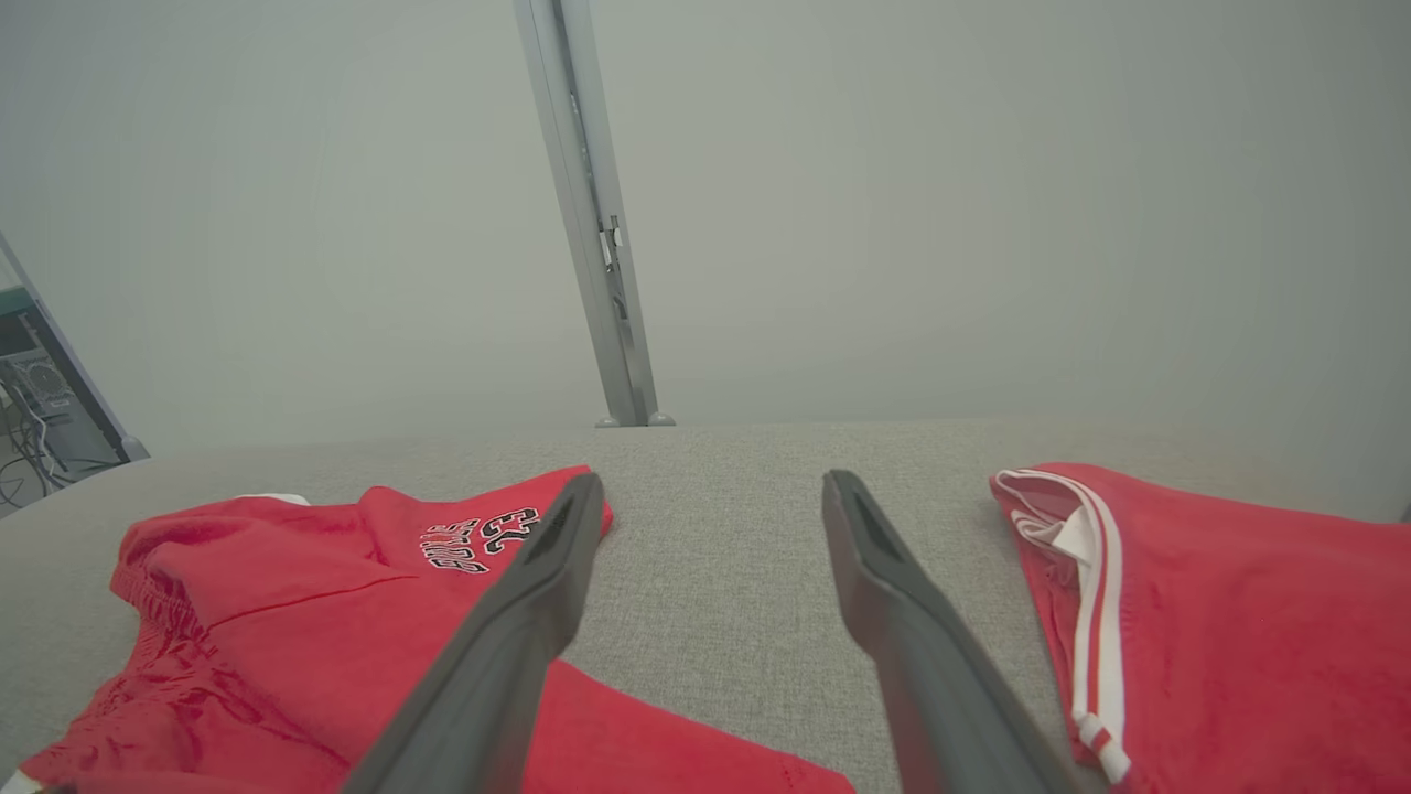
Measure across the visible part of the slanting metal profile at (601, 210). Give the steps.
Physical span ~ 7.4 cm
Opposite edges: (564, 218), (623, 206)
Span in pixels = sqrt((623 - 564)**2 + (218 - 206)**2) = 60 px
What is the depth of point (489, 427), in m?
0.801
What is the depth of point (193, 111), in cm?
66.1
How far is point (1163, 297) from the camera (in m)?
0.561
